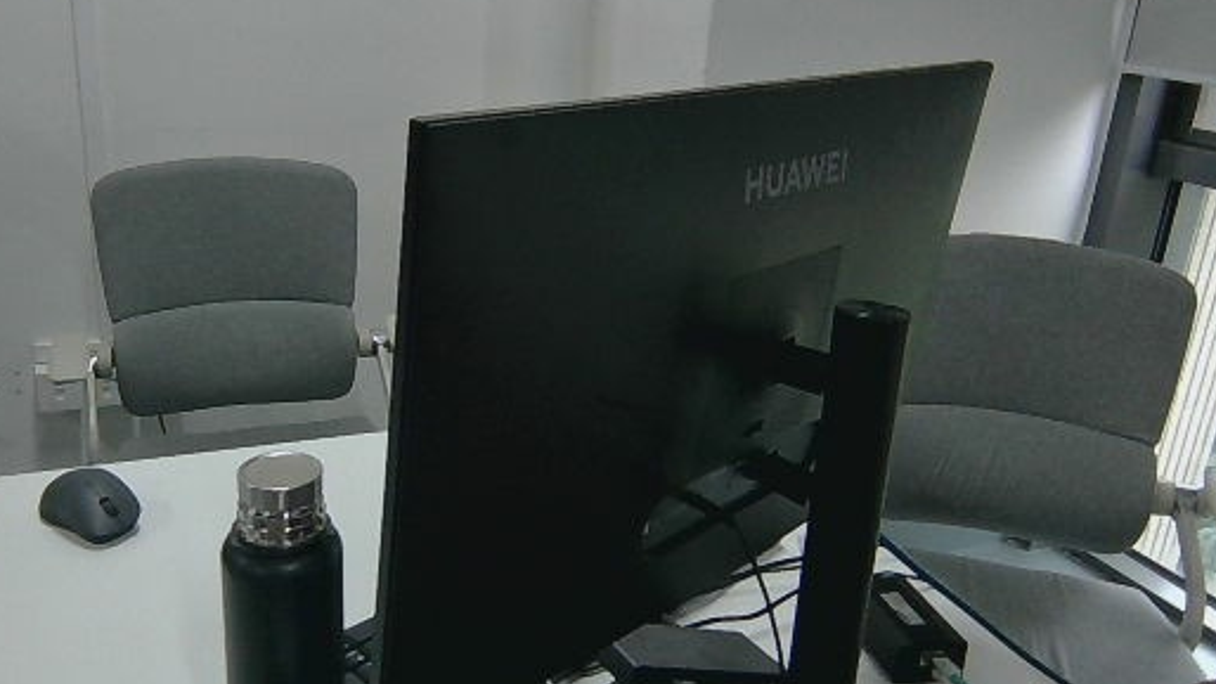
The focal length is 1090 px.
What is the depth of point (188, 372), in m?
1.83
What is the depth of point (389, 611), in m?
0.50
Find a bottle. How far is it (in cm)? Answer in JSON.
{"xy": [285, 557], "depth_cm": 61.2}
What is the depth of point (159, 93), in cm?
214.7
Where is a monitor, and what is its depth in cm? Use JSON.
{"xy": [621, 261], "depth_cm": 51.8}
